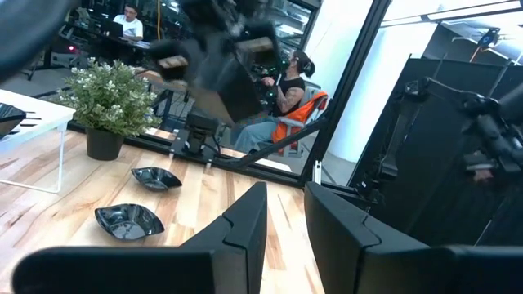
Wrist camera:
If I'm looking through this camera, how far away is the glossy black mini plate at (127,220), in mm? Digits only.
=> 429
What planar nudge makes the fingers point straight at the glossy black mini plate at (127,220), in mm?
=> 231 left, then 200 down
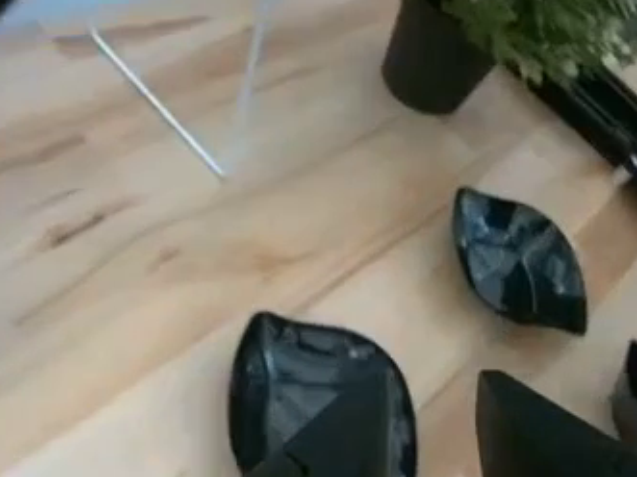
If I'm looking through this camera, how far away is the pointed black plate at (514,251), in mm? Digits only.
=> 366
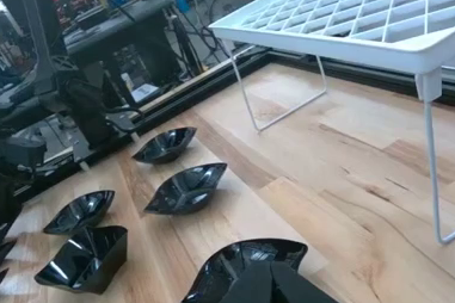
If I'm looking through this camera, how far away is the white lattice rack at (397,31), in mm? Digits only.
=> 251
